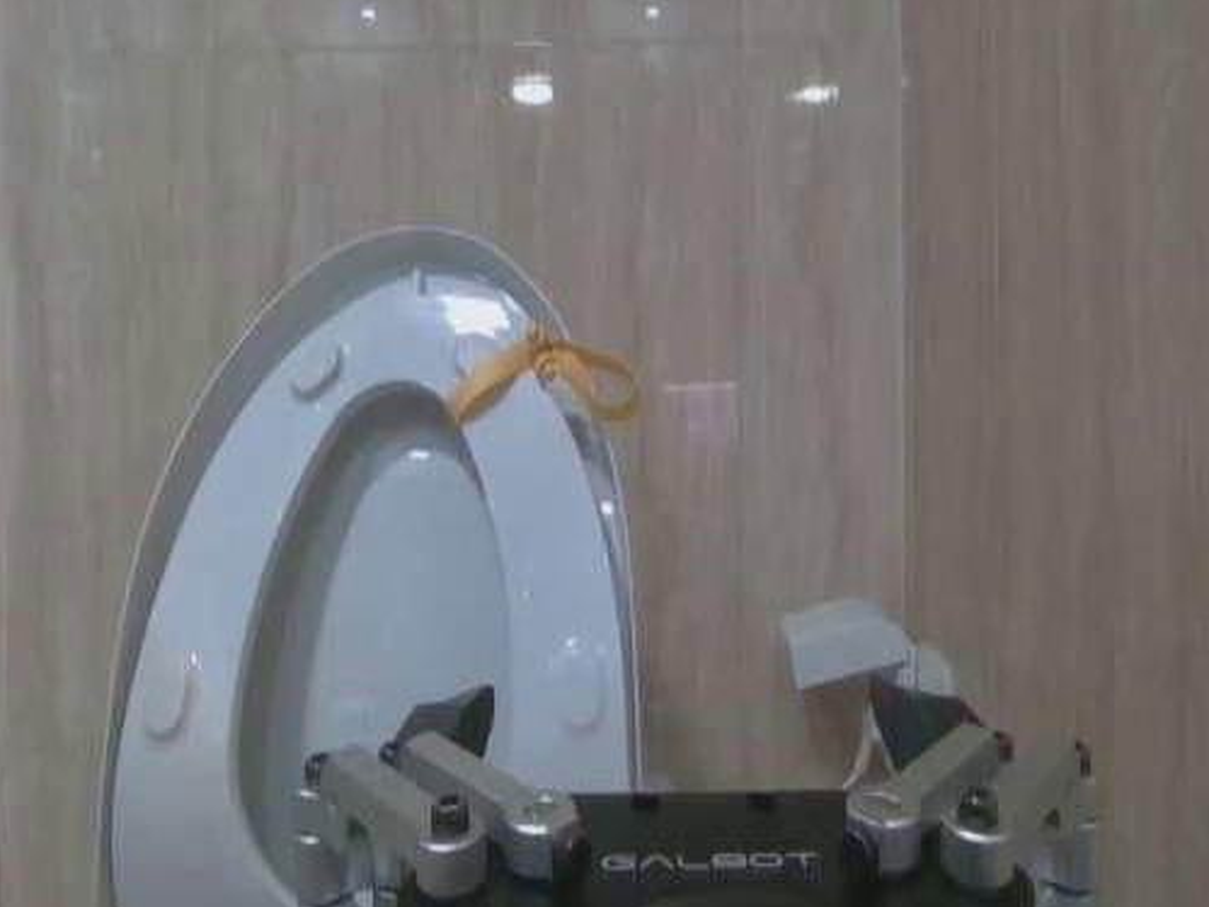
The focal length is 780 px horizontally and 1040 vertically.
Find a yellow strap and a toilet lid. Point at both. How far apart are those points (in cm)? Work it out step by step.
Yellow strap: pixel (539, 352), depth ≈ 61.8 cm
Toilet lid: pixel (354, 558), depth ≈ 64.2 cm
Offset in the image plane ≈ 19.9 cm
Depth offset = 64.2 − 61.8 = 2.4 cm
Total distance = √(offset in the image plane² + depth offset²) = √(19.9² + 2.4²) = 20.0 cm
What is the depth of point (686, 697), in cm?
90.2
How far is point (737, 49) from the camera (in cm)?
90.7
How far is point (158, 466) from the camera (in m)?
0.899
